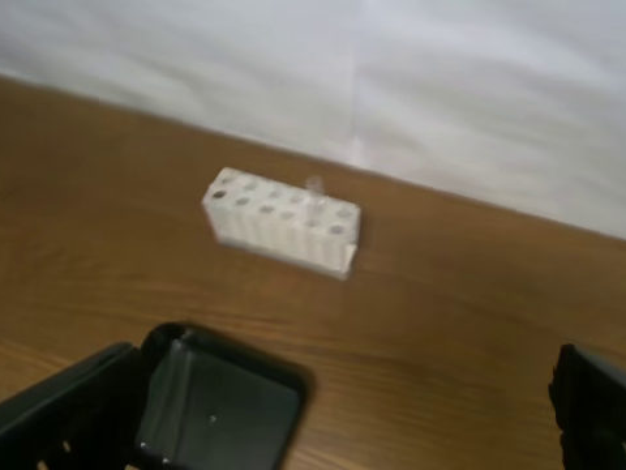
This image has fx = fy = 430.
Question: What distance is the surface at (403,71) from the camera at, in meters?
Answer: It's roughly 0.492 meters from the lens.

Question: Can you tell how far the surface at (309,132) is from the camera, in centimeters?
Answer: I'd say 62.7 centimeters.

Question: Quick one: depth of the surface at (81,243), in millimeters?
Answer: About 582 millimeters.

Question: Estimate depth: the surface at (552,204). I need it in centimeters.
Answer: It's roughly 56.5 centimeters from the lens.

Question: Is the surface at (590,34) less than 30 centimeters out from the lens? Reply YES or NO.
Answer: NO

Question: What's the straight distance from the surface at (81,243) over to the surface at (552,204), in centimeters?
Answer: 63.5 centimeters or so.

